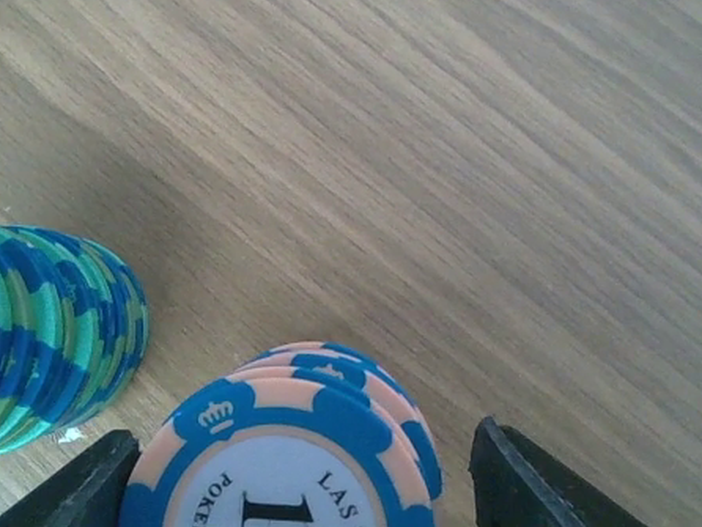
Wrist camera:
The real-world distance between the point at <424, 139> and the point at <499, 356> is approximately 50 mm.
In this photo, of the point at <353, 191> and the point at <271, 442>, the one closer to the camera is the point at <271, 442>.
Going straight from the point at <62, 490> to the point at <314, 93> covers 98 mm.
In this photo, of the point at <62, 490> and the point at <314, 93>, the more distant one is the point at <314, 93>.
